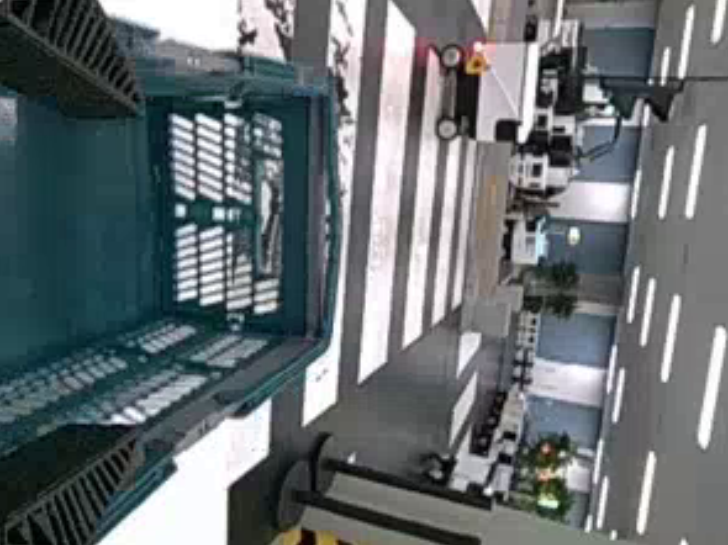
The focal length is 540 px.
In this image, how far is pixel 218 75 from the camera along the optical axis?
275 mm

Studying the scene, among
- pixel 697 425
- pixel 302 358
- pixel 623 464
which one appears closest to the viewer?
pixel 302 358

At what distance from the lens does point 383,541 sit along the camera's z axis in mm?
2490

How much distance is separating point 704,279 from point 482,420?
513.6cm

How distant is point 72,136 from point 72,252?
0.080m

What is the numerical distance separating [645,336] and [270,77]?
1068.1cm

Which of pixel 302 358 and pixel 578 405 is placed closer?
pixel 302 358

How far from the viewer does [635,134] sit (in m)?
13.157

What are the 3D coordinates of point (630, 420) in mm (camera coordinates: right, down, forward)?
(4805, 2684, 9826)

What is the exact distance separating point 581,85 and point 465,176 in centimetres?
446.8

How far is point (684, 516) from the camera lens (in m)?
5.887

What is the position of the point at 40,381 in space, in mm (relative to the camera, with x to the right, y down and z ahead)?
(-202, 68, 324)

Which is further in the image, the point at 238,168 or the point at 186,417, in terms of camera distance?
the point at 238,168

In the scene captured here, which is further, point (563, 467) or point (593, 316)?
point (593, 316)

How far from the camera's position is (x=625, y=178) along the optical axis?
524.82 inches

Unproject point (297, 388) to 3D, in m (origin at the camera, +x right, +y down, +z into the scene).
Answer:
(-0.311, 0.538, 2.471)

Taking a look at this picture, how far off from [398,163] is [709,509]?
460.0cm

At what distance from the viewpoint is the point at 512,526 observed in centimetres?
276.3

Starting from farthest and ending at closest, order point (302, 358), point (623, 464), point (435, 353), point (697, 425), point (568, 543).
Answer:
point (623, 464) → point (697, 425) → point (435, 353) → point (568, 543) → point (302, 358)

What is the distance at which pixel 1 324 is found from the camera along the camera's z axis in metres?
0.320

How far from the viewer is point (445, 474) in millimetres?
5668

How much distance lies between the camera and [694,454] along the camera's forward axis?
5.897m

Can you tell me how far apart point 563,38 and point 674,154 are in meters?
2.866
